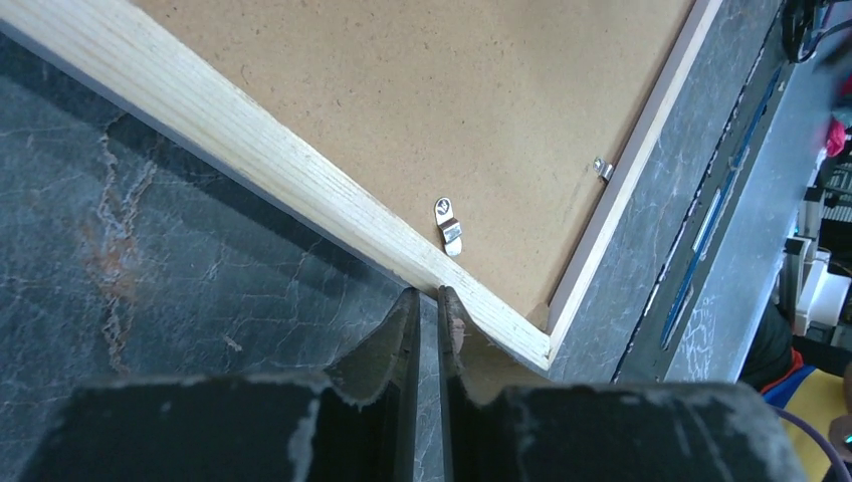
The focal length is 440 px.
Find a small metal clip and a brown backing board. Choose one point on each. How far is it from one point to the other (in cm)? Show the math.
Small metal clip: pixel (448, 223), depth ~ 15.7 cm
Brown backing board: pixel (462, 99), depth ~ 14.8 cm
Offset across the image ~ 4.2 cm
Depth offset = 15.7 - 14.8 = 0.9 cm
Straight-line distance = sqrt(offset across the image**2 + depth offset**2) = sqrt(4.2**2 + 0.9**2) = 4.3 cm
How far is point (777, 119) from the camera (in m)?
0.504
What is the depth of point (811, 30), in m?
0.462
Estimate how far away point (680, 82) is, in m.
0.249
